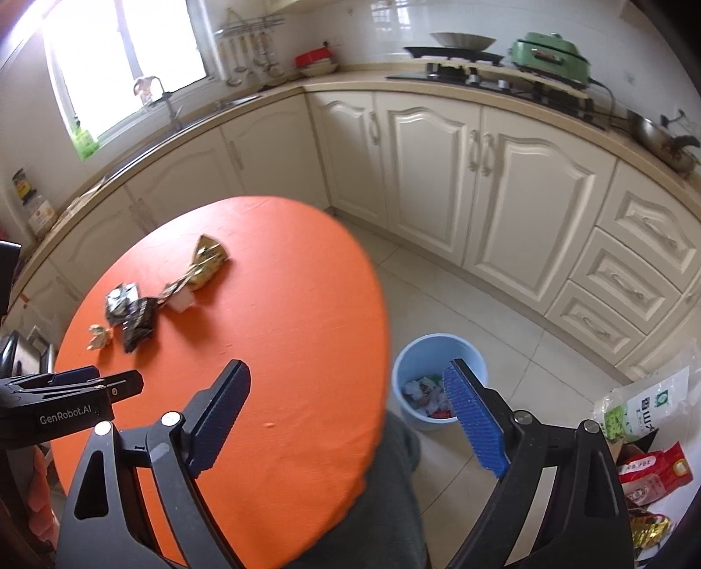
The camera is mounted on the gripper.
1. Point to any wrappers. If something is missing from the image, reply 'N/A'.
[135, 315]
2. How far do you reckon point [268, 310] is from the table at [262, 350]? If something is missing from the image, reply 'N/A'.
4.3 cm
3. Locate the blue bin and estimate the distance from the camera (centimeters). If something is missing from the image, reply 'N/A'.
[438, 368], 77.0 cm
